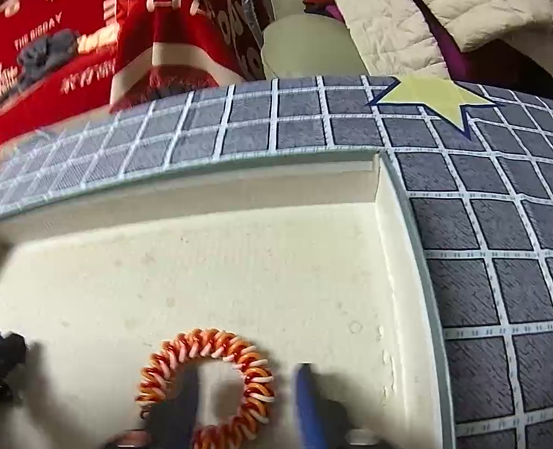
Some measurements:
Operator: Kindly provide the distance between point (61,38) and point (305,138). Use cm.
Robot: Around 132.8 centimeters.
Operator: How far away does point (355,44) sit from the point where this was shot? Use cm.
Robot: Around 48.4 centimeters.
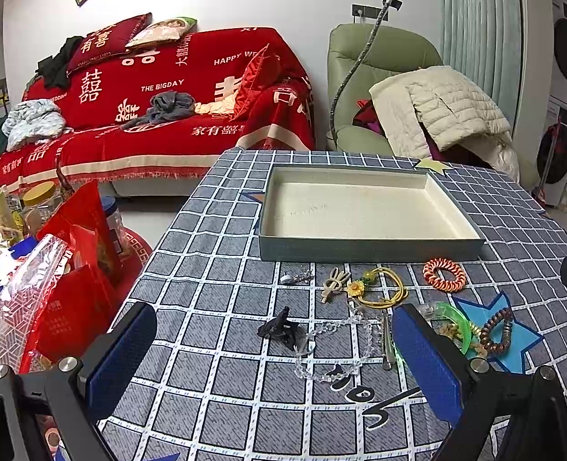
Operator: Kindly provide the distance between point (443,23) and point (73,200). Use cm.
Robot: Around 226.8 centimeters.
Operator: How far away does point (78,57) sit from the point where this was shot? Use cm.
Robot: Around 136.5 centimeters.
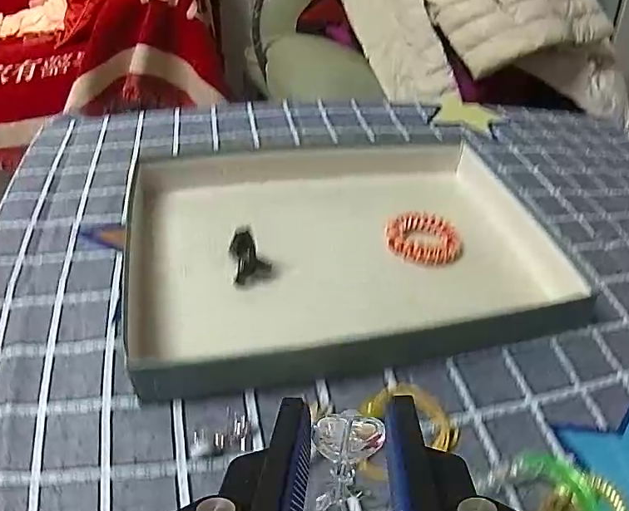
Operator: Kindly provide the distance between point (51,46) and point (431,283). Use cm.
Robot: Around 108.5 centimeters.
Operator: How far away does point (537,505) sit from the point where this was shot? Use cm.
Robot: Around 22.0 centimeters.
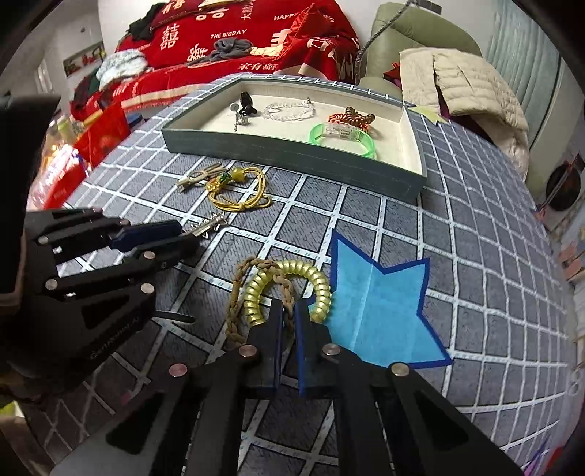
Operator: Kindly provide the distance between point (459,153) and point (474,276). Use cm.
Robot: Around 25.0 centimeters.
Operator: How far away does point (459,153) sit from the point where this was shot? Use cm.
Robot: Around 26.8 centimeters.
